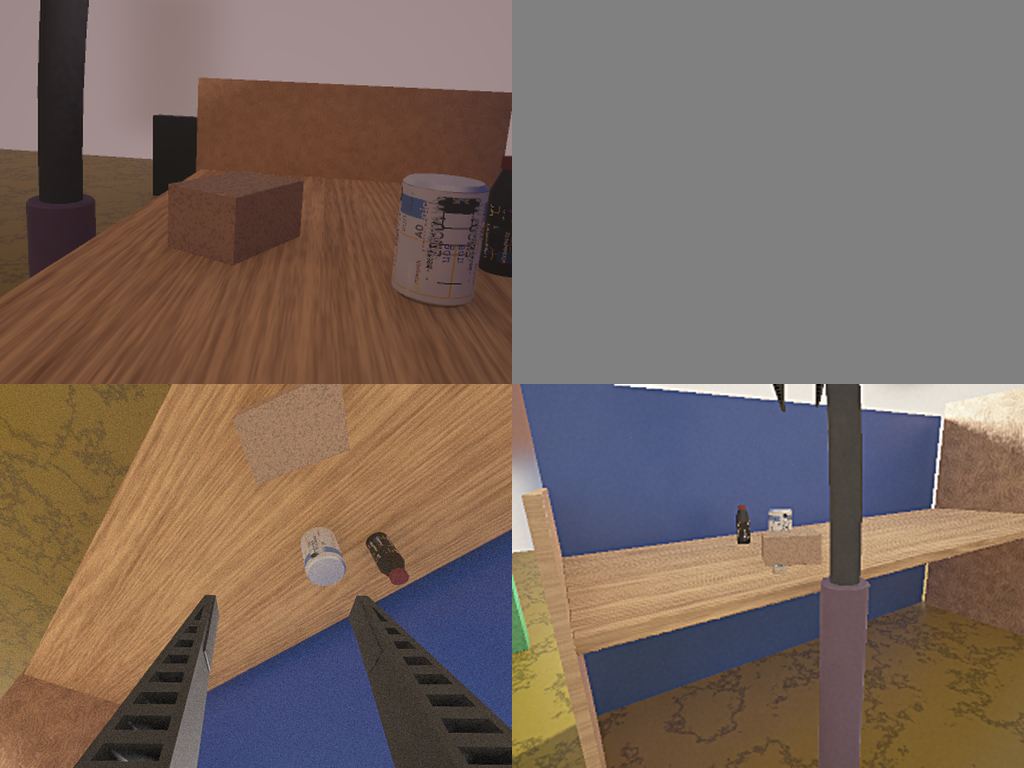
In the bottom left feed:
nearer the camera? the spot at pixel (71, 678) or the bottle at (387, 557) The bottle at (387, 557)
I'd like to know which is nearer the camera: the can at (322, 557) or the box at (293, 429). The box
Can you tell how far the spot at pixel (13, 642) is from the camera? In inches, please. 78 inches
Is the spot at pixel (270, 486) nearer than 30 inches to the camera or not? Yes
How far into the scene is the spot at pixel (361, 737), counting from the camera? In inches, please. 21 inches
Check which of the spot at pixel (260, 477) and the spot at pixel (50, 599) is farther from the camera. The spot at pixel (50, 599)
